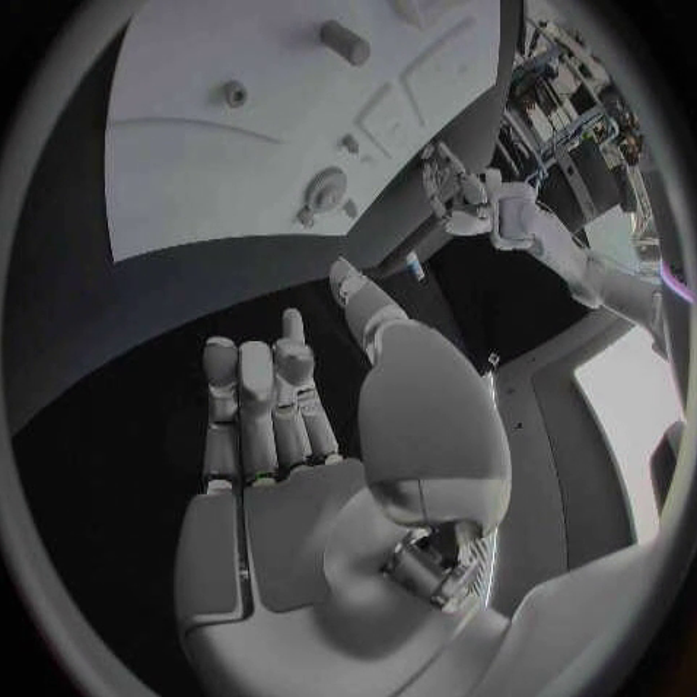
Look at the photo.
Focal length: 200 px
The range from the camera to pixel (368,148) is 20.3 cm.
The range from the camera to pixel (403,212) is 49.1 cm.
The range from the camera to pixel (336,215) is 30.4 cm.
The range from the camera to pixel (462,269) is 276.0 cm.
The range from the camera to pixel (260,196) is 17.1 cm.
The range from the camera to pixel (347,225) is 36.3 cm.
